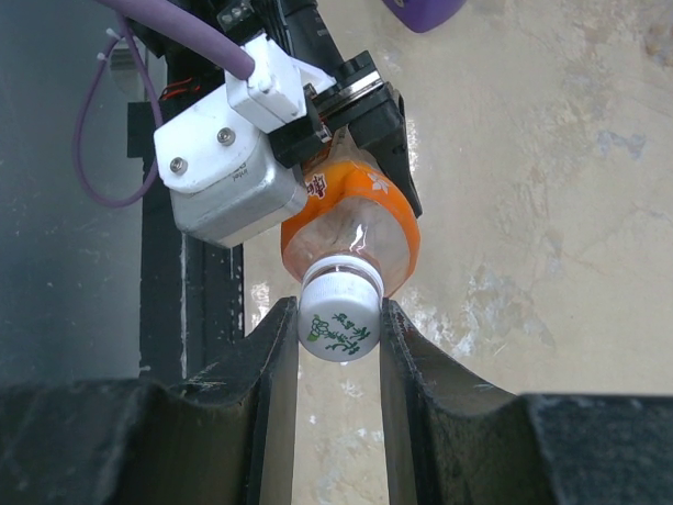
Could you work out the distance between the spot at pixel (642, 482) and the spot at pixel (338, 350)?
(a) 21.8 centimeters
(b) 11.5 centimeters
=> b
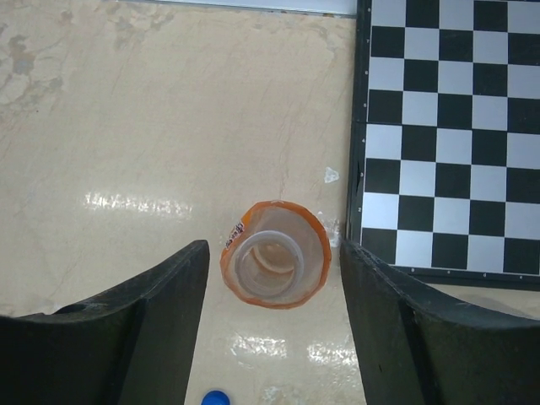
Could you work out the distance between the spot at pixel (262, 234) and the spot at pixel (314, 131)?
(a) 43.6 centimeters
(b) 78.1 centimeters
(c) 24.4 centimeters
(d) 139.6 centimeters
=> c
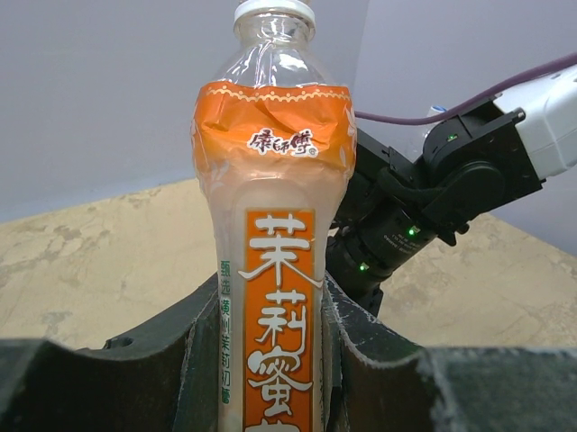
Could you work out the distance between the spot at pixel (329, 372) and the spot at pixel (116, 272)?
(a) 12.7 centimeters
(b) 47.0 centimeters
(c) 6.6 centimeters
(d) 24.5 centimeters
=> b
